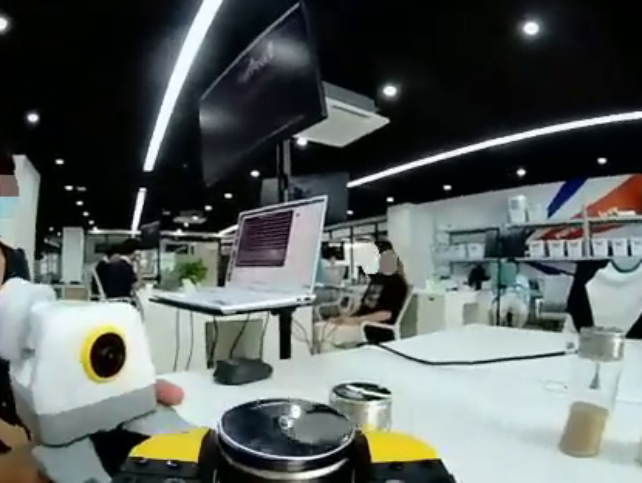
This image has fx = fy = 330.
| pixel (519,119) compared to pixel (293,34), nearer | Pixel (293,34). |
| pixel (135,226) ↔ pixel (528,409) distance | 20 feet. |
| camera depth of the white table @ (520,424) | 1 foot. |
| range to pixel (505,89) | 9 feet. |
